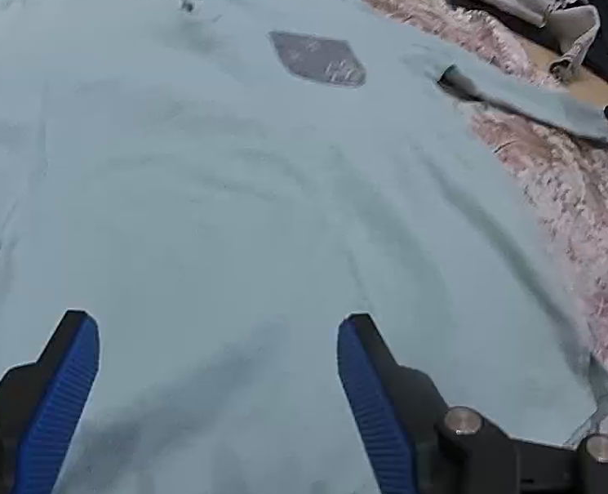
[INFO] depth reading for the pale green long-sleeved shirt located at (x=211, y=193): 263mm.
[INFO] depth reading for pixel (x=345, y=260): 266mm.
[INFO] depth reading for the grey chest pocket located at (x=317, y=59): 380mm.
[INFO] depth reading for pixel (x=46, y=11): 318mm.
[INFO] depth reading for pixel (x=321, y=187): 292mm.
